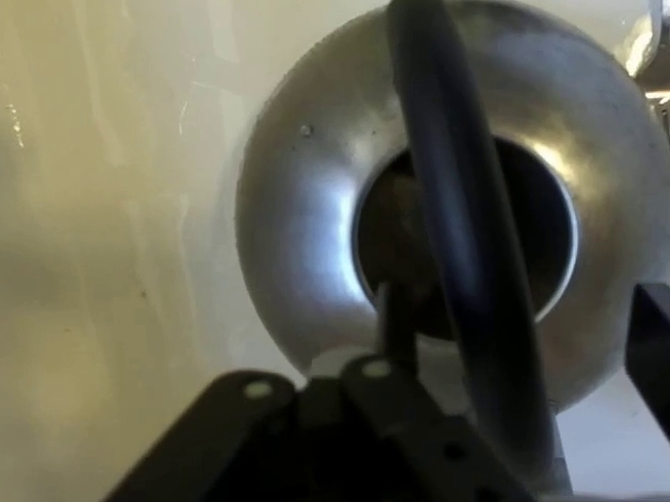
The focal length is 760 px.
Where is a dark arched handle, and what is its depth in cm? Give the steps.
Location: (454, 153)
Endpoints: (432, 251), (514, 231)
Apparent size = √((514 − 432)² + (251 − 231)²) = 84 px
Real size ≈ 1.8 cm
Depth = focal length × real size / apparent size = 760 × 1.8 / 84 = 16.3 cm
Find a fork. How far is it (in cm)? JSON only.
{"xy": [661, 76], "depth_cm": 36.1}
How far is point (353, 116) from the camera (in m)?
0.27
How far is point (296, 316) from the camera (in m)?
0.29
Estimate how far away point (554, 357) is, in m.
0.28
